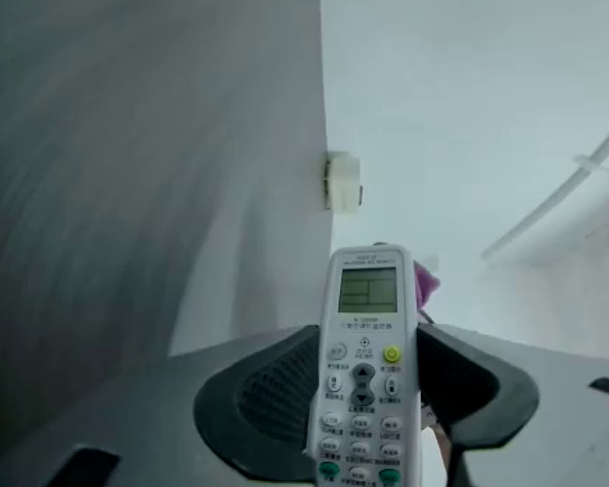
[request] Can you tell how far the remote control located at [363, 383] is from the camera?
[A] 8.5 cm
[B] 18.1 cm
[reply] A
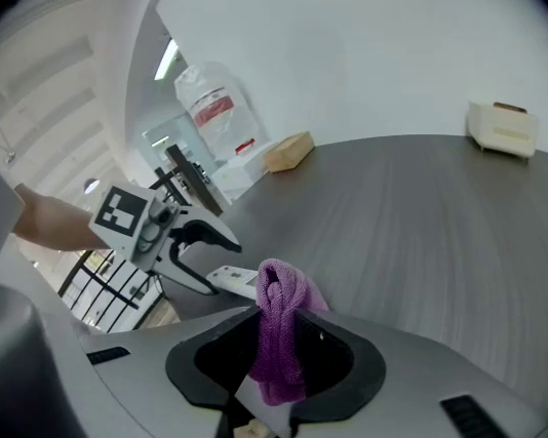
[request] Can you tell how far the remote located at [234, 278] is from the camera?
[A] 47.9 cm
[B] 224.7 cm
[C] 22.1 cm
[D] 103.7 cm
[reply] C
